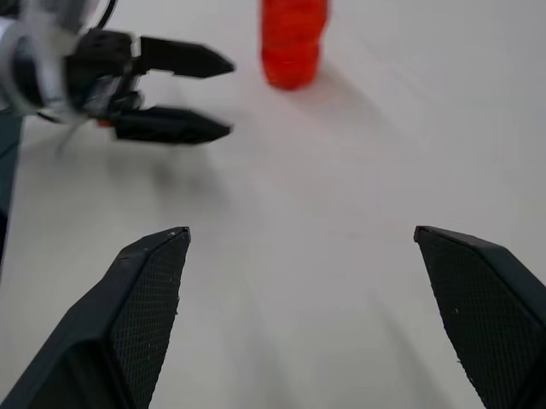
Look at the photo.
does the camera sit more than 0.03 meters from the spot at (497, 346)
Yes
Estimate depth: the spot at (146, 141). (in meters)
0.238 meters
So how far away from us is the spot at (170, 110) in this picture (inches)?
8.9 inches
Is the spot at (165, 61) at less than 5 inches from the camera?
No
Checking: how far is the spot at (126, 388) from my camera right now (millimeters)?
62 millimeters
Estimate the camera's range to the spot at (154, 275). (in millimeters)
75 millimeters
